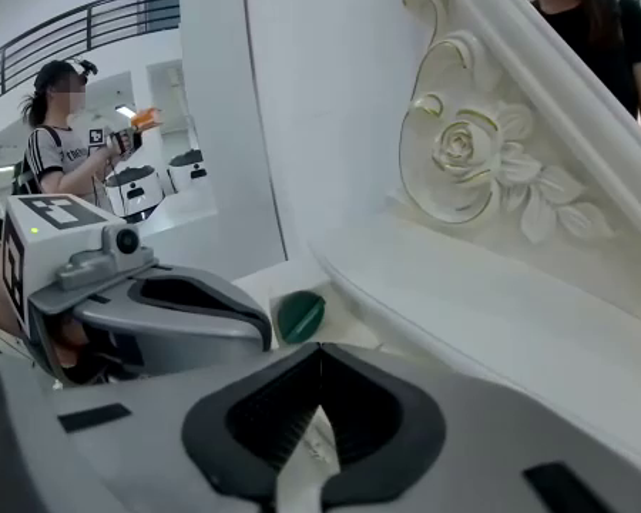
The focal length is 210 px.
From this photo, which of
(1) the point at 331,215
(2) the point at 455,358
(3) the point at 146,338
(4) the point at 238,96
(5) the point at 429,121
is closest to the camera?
(3) the point at 146,338

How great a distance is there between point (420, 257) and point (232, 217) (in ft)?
2.637

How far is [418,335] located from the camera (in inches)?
5.01

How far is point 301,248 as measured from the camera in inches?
31.16

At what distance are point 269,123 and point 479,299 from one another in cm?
76.9

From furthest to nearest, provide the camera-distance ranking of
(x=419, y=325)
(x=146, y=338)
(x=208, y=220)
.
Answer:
(x=208, y=220) > (x=419, y=325) > (x=146, y=338)

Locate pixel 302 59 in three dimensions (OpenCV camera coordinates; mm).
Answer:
(-42, -434, 366)

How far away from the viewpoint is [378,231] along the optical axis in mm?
251

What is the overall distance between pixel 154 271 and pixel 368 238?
20.4 cm

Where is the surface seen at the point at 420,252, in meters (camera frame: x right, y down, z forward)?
(0.098, -0.002, 0.200)

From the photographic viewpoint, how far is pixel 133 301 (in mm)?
95

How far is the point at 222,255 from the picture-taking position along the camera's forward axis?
0.890m

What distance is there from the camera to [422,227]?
24.0 cm

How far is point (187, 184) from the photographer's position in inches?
71.45

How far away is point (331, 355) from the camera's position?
0.102 meters

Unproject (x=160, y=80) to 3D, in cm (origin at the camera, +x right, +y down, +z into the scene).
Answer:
(-205.4, -215.6, 183.9)

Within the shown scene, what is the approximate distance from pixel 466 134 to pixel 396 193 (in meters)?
0.121

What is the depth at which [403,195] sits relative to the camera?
247 mm

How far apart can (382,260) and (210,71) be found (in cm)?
85.8

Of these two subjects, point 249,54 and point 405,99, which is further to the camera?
point 249,54

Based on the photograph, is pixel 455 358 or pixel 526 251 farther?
pixel 526 251

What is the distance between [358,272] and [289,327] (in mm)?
84

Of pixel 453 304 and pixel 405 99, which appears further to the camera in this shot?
pixel 405 99
